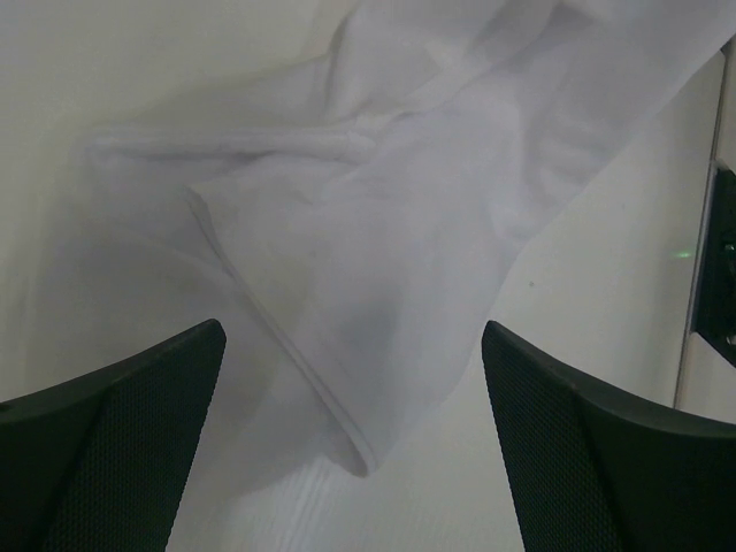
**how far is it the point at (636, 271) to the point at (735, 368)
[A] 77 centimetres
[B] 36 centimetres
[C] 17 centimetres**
C

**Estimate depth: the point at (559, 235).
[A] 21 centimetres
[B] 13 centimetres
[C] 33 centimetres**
C

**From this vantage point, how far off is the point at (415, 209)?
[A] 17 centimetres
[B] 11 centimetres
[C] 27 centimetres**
C

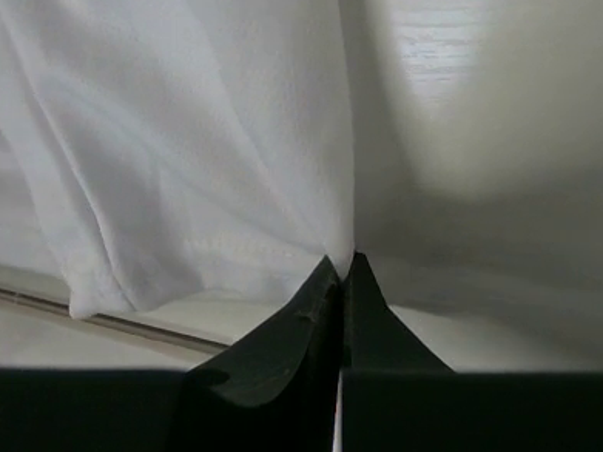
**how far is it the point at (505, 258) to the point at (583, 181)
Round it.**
3 centimetres.

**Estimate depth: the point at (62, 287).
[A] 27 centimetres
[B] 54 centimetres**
A

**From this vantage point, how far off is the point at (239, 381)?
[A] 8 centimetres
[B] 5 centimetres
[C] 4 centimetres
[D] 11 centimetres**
A

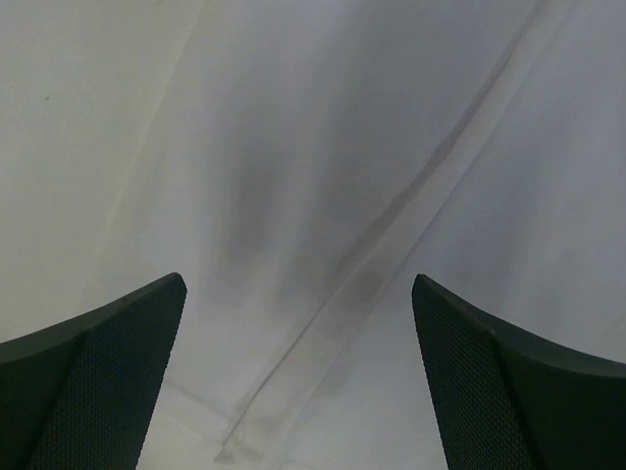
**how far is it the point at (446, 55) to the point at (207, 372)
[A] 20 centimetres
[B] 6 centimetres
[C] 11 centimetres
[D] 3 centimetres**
A

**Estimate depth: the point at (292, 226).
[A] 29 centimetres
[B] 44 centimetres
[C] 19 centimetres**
C

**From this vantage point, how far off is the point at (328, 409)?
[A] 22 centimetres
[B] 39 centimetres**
A

